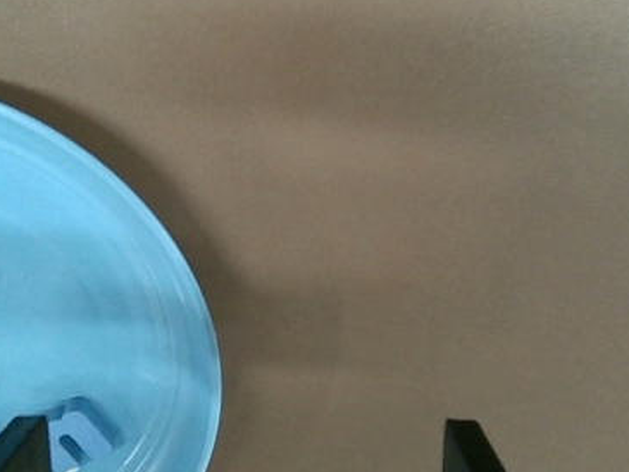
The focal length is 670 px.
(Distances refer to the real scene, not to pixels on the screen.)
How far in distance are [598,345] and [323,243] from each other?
4.63 inches

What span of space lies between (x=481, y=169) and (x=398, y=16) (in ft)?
0.197

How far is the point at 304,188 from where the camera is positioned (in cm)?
22.6

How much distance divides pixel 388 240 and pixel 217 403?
3.16 inches

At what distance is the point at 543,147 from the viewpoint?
232 millimetres

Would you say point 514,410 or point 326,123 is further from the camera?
point 514,410

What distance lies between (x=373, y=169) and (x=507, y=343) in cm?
8.8

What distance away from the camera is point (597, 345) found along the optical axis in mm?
263

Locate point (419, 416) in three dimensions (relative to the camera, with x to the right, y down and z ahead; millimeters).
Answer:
(41, 70, 264)

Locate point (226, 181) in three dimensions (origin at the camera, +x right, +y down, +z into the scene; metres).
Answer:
(-0.029, -0.018, 0.222)

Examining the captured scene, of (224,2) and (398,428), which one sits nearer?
(224,2)

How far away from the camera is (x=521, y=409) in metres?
0.269

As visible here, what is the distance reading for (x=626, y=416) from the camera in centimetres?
27.7

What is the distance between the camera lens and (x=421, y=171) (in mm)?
229

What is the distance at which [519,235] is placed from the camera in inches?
9.55

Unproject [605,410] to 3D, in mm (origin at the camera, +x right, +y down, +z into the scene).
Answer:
(117, 70, 275)

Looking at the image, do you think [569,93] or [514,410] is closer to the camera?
[569,93]

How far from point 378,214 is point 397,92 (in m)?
0.042

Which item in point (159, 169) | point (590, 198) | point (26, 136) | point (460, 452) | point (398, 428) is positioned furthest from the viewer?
point (398, 428)

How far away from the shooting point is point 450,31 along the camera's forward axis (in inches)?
8.44

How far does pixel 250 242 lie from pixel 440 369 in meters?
0.089

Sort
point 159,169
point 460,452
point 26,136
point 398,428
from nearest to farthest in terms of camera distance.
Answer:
1. point 460,452
2. point 26,136
3. point 159,169
4. point 398,428

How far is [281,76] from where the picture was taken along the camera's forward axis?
21.2 cm
